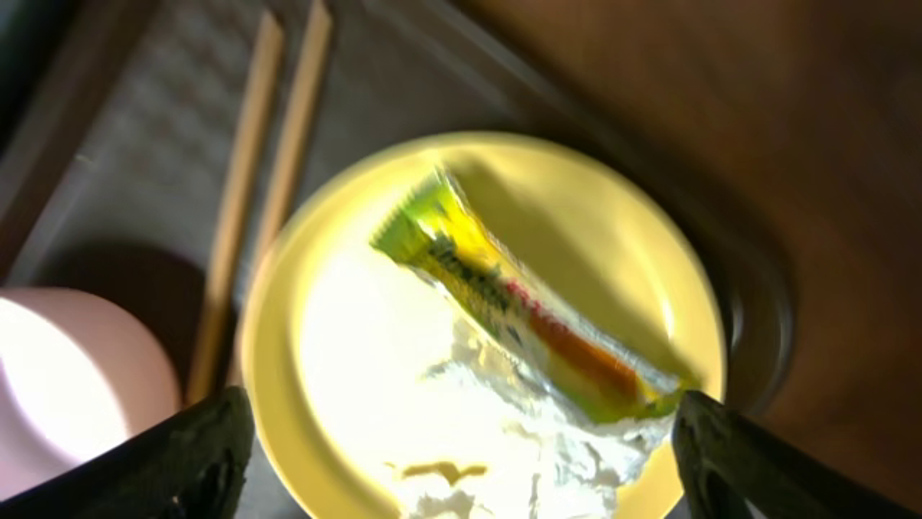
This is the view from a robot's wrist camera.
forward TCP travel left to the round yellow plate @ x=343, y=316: 10.0 cm
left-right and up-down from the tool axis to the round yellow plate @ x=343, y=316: 4.9 cm to the left, 3.5 cm down
